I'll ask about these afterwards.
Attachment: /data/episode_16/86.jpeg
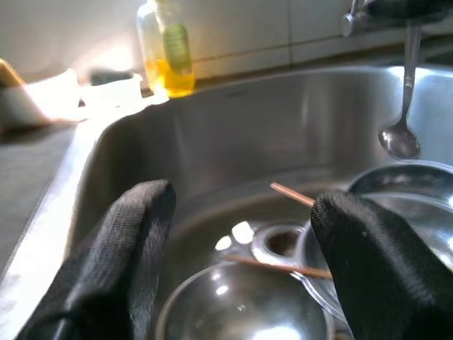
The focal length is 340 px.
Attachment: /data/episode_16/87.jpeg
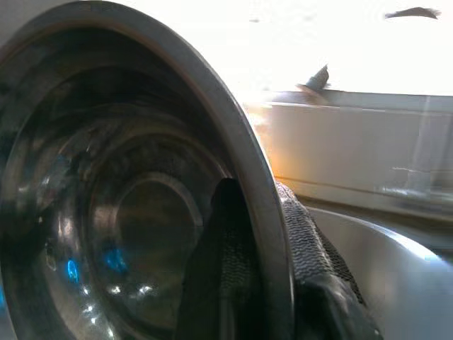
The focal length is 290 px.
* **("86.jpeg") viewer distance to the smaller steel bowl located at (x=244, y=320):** 30.5 centimetres
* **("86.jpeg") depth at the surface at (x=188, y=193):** 52.2 centimetres
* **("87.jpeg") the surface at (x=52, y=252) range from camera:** 14.2 centimetres
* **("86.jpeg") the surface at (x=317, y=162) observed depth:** 55.2 centimetres
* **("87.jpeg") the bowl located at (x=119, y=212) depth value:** 14.2 centimetres
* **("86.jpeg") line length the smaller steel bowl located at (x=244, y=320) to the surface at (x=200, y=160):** 27.7 centimetres
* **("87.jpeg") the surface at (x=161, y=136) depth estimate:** 12.3 centimetres
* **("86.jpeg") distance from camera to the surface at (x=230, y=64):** 56.3 centimetres
